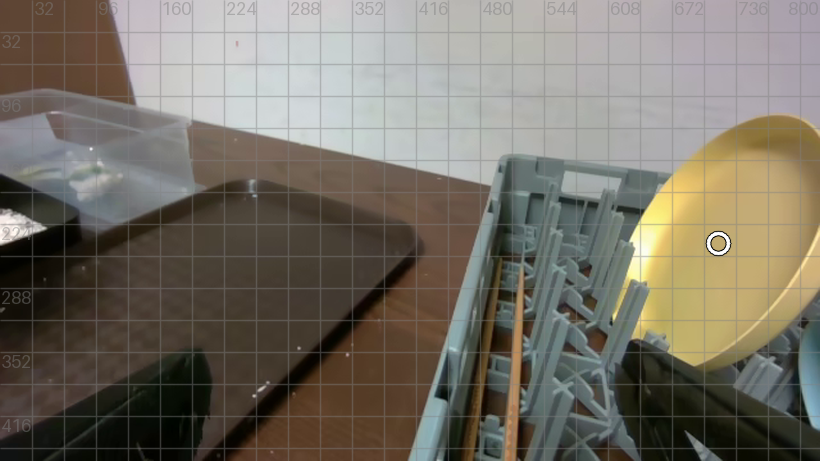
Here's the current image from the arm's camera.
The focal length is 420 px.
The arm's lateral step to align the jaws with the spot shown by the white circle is 8.4 inches right.
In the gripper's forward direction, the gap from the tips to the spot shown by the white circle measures 7.2 inches.
